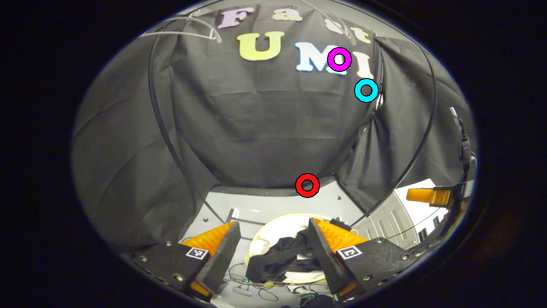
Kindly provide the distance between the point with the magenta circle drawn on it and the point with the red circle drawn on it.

18.8 in

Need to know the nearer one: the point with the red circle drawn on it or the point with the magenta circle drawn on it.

The point with the magenta circle drawn on it

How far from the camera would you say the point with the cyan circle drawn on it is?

10.0 in

